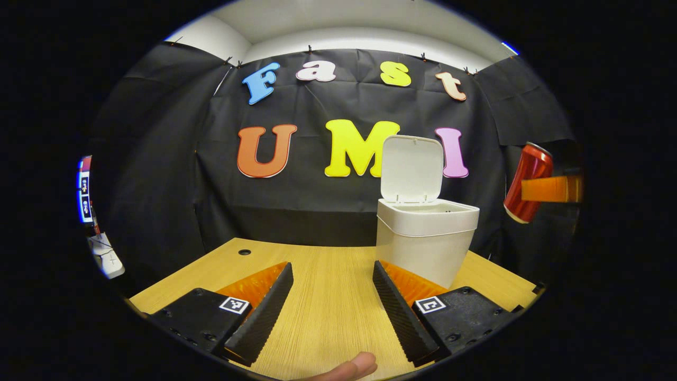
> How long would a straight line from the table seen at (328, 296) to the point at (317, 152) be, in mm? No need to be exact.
618
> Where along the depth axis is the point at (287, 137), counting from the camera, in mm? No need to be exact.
702
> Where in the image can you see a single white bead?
No single white bead visible
